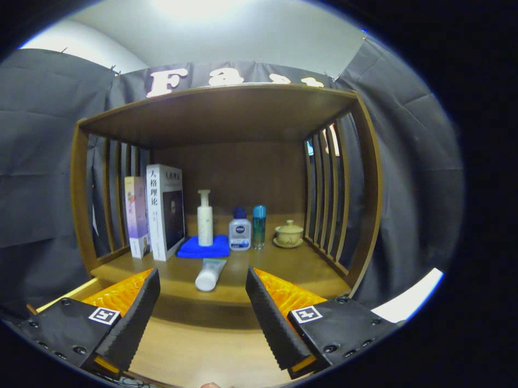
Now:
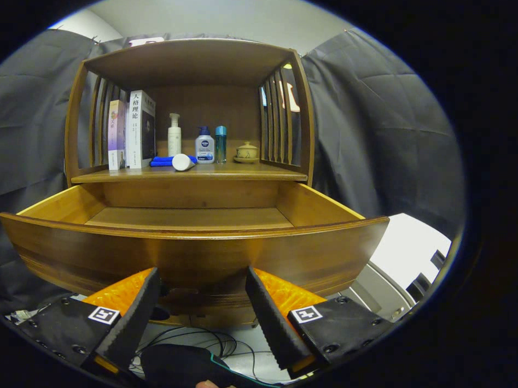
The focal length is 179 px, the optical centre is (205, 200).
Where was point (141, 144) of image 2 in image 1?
[165, 234]
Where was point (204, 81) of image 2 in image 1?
[238, 139]
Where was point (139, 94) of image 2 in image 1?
[156, 170]
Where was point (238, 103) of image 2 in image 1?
[280, 165]
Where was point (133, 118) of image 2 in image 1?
[152, 204]
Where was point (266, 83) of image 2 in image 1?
[315, 138]
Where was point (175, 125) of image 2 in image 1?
[205, 205]
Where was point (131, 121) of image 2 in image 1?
[150, 207]
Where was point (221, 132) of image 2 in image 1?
[259, 214]
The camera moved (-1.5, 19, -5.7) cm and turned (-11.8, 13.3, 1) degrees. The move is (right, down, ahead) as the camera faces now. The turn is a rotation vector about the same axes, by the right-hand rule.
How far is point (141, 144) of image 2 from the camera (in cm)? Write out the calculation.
Match in image 1: (165, 234)
Lens distortion: too large to triangulate
Depth ≈ 45.3 cm
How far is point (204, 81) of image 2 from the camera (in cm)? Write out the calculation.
Match in image 1: (238, 139)
Lens distortion: too large to triangulate
Depth ≈ 52.6 cm
